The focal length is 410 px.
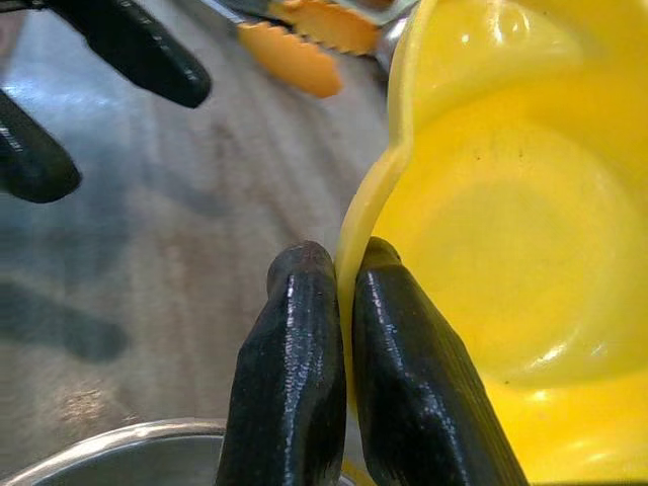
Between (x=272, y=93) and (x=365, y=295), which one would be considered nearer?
(x=365, y=295)

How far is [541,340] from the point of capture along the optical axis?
139mm

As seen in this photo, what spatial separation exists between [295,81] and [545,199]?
0.19 m

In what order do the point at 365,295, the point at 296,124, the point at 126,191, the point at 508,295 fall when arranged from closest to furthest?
the point at 365,295 < the point at 508,295 < the point at 126,191 < the point at 296,124

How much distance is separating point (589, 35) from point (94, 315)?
0.609 feet

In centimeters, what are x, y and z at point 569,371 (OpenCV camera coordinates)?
(8.5, 4.7, 14.1)

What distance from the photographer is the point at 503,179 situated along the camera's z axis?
0.13 m

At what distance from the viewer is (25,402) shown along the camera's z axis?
0.408 ft

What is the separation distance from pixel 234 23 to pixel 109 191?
194 millimetres

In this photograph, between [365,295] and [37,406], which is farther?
[37,406]

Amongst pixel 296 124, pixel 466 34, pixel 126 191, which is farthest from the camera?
pixel 296 124

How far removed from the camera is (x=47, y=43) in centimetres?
23.3

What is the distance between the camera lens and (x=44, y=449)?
11.8 centimetres

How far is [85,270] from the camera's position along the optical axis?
15.5cm

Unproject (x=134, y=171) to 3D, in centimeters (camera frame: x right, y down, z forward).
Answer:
(-8.9, -3.1, 19.3)

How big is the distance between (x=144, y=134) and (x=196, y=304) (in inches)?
4.07

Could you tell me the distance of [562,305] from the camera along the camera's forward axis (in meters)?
0.14

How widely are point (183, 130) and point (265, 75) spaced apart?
0.278 ft

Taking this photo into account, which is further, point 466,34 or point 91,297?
point 91,297

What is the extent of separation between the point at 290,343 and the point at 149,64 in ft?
0.50

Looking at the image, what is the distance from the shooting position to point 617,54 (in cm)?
12.6

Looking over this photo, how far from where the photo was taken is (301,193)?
21.5 cm

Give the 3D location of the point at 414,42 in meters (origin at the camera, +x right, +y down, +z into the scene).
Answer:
(0.017, -0.037, 0.077)
